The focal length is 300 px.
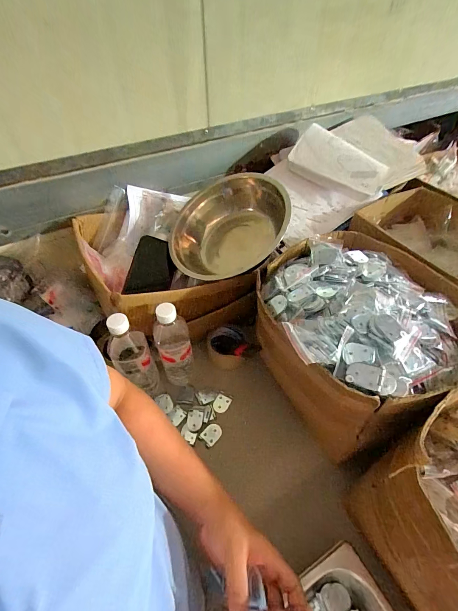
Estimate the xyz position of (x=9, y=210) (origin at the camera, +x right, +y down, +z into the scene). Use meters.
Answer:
(-0.423, -0.184, 0.577)

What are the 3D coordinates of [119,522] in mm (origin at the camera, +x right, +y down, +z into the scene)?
(-85, 168, 231)

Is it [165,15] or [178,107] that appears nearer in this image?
[165,15]

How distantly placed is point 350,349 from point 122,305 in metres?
0.362

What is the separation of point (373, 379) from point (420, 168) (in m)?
0.617

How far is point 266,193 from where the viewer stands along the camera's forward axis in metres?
0.631

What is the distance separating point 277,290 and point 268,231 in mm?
193

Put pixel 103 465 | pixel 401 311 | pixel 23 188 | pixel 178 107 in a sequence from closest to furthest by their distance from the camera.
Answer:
1. pixel 103 465
2. pixel 401 311
3. pixel 23 188
4. pixel 178 107

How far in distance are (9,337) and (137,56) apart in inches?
27.34

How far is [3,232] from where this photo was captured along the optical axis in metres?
0.593

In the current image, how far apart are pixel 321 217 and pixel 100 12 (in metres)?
0.562

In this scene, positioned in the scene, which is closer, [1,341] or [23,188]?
[1,341]

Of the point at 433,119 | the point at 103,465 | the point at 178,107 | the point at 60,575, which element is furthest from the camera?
the point at 433,119

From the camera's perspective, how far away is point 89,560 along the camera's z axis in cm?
20.3

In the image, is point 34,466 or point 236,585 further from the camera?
point 236,585

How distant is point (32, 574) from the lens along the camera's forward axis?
17.6 centimetres

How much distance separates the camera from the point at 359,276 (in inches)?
19.41

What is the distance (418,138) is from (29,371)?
4.172 ft

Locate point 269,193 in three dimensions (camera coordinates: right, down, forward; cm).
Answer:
(8.6, -23.5, 63.0)

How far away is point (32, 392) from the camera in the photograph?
218mm

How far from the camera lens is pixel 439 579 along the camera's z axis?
0.992 ft

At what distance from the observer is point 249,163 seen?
29.70 inches

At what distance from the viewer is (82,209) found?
631 mm
